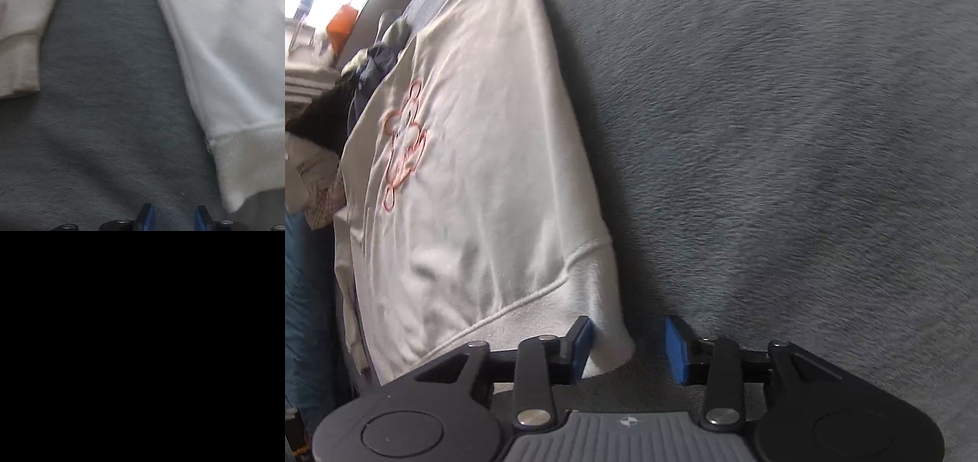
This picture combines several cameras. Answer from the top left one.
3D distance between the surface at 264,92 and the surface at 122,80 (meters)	0.116
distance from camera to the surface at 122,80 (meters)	0.205
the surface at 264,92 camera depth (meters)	0.185
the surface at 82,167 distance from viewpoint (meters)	0.191
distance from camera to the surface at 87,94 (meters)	0.203
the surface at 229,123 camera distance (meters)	0.177
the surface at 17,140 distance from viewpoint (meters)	0.197
